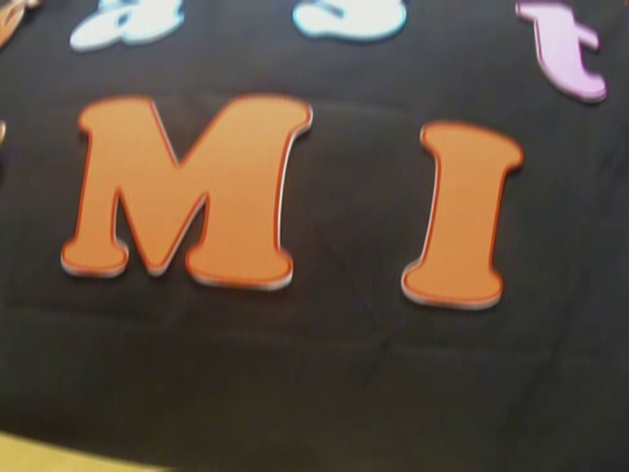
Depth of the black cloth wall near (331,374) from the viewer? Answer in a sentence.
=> In camera coordinates, the black cloth wall near (331,374) has a depth of 566 millimetres.
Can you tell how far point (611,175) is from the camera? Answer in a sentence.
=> From where the picture was taken, point (611,175) is about 591 millimetres away.
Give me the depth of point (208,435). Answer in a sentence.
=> The range from the camera to point (208,435) is 568 millimetres.
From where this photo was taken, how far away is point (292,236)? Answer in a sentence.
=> The estimated depth of point (292,236) from the camera is 567 millimetres.
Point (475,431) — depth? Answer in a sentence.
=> Point (475,431) has a depth from the camera of 565 millimetres.
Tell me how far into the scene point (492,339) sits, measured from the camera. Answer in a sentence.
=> Relative to the camera, point (492,339) sits at a depth of 569 millimetres.
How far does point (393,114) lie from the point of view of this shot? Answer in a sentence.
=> Relative to the camera, point (393,114) sits at a depth of 582 millimetres.
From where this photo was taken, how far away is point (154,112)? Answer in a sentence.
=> The camera is separated from point (154,112) by 572 millimetres.
